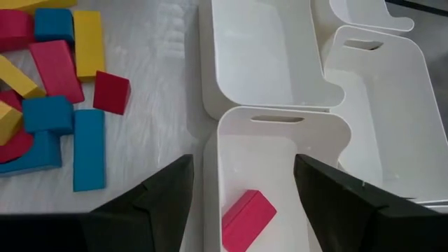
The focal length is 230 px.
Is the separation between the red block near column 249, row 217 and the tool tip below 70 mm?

no

